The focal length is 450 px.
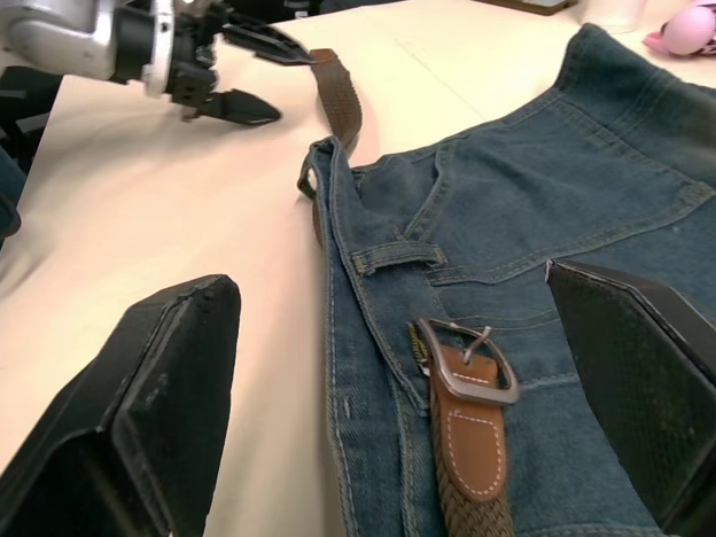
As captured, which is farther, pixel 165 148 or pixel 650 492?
pixel 165 148

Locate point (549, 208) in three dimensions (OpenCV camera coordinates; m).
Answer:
(0.122, -0.039, 0.288)

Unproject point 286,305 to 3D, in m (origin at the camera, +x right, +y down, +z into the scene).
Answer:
(-0.040, 0.020, 0.252)

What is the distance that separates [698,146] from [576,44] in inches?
4.92

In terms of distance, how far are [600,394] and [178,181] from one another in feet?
1.118

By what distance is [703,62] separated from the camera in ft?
1.444

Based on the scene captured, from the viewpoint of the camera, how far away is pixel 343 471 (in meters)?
0.152

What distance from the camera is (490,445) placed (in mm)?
165

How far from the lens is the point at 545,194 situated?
0.298 metres

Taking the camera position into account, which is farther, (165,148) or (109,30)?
(165,148)

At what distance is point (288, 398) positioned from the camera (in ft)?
0.688

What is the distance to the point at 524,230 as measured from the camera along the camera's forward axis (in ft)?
0.898

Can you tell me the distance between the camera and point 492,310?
0.229 m

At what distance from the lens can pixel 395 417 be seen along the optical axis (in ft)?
0.582

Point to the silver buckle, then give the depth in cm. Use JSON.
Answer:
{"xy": [467, 366], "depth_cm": 18.8}

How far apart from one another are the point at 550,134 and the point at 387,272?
21.0cm

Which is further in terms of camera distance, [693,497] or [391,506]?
[391,506]

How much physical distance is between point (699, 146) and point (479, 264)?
0.189 metres
